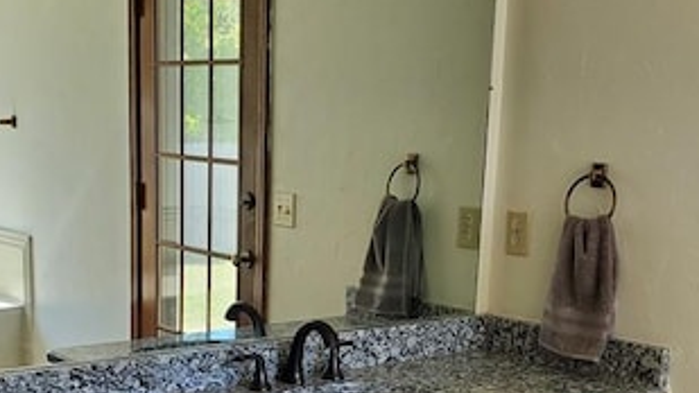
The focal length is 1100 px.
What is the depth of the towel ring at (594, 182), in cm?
253.9
